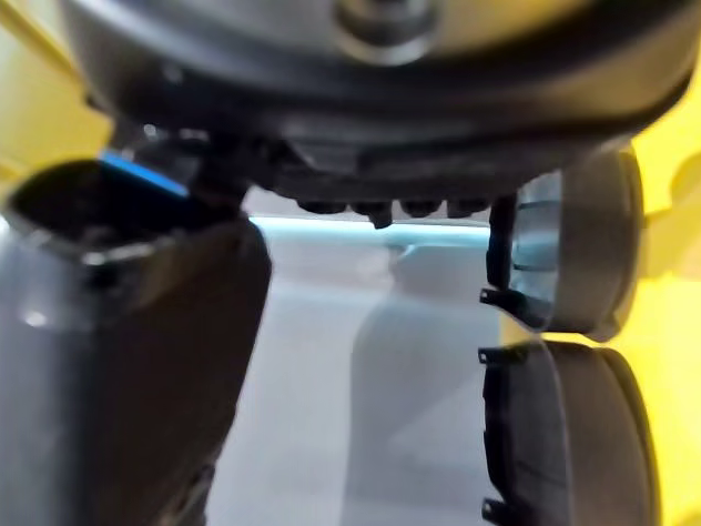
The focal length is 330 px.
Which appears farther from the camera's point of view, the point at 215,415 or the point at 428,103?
the point at 215,415

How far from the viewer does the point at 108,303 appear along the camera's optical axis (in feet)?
0.150

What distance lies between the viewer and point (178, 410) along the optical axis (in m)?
0.062

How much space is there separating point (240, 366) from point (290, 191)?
1.72 inches

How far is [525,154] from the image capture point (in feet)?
0.200

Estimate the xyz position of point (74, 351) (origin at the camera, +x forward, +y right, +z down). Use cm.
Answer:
(4.6, -3.7, 1.2)

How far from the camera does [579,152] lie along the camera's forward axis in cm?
6.2

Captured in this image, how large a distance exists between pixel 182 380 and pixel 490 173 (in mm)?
70

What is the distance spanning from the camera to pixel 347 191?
0.226ft

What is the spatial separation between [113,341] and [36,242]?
0.016 metres

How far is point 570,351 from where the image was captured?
17.6cm

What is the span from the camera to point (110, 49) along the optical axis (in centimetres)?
4.8

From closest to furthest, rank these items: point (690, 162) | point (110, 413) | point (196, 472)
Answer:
point (110, 413) → point (196, 472) → point (690, 162)

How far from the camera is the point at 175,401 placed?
61mm

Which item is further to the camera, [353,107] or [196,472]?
[196,472]

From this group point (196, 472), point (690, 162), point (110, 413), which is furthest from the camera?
point (690, 162)

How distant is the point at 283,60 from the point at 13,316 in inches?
1.94

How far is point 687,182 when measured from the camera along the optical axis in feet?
0.513

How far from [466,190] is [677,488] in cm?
17.9

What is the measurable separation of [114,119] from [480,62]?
6.1 centimetres

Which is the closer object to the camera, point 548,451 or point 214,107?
point 214,107

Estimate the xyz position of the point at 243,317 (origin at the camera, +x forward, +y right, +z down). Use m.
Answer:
(0.077, -0.024, 0.013)

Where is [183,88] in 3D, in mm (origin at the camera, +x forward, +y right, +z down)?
(48, -23, -24)
